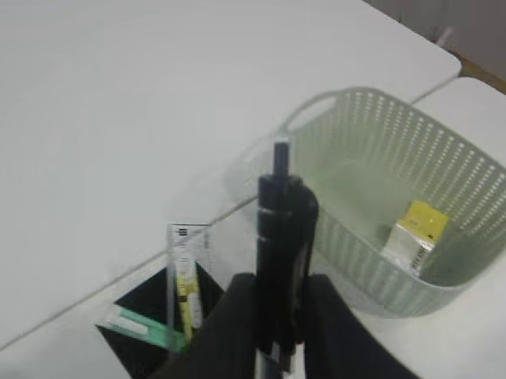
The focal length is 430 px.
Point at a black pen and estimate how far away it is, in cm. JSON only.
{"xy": [280, 260], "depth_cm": 10.8}
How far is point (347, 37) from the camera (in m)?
0.657
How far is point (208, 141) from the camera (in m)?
0.514
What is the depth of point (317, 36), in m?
0.658
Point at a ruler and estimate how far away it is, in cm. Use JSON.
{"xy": [186, 277], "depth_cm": 29.6}
